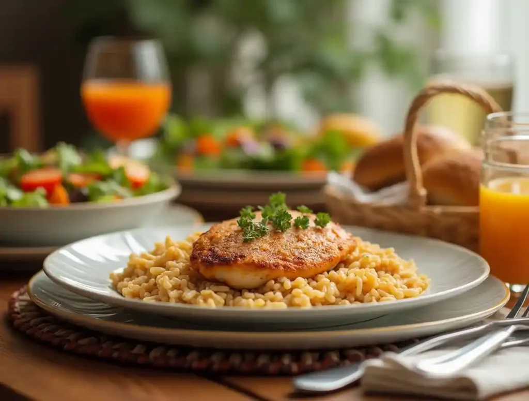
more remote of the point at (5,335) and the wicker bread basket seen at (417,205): wicker bread basket seen at (417,205)
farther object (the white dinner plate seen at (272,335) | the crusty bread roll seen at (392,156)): crusty bread roll
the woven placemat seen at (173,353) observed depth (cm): 72.8
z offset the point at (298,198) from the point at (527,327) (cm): 44.4
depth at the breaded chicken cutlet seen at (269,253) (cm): 76.9
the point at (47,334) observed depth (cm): 76.7
